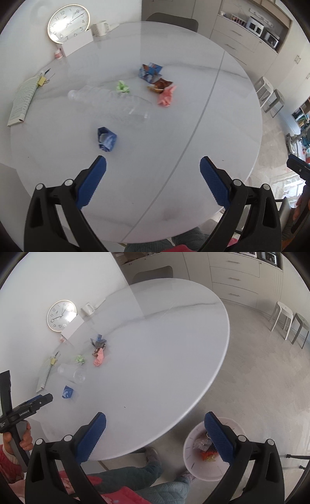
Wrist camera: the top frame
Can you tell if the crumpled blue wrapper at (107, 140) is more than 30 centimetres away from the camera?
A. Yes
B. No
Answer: B
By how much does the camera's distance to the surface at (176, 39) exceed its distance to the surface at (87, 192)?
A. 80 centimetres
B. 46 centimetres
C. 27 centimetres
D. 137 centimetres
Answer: B
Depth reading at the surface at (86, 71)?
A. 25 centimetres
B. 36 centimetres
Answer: B
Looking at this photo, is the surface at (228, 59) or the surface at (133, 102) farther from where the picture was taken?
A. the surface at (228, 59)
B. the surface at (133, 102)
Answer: A
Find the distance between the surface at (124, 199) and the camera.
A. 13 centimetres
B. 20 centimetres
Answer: B
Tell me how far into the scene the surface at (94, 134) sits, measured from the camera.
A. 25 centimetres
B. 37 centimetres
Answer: A
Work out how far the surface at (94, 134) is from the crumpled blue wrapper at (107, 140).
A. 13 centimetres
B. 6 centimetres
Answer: B
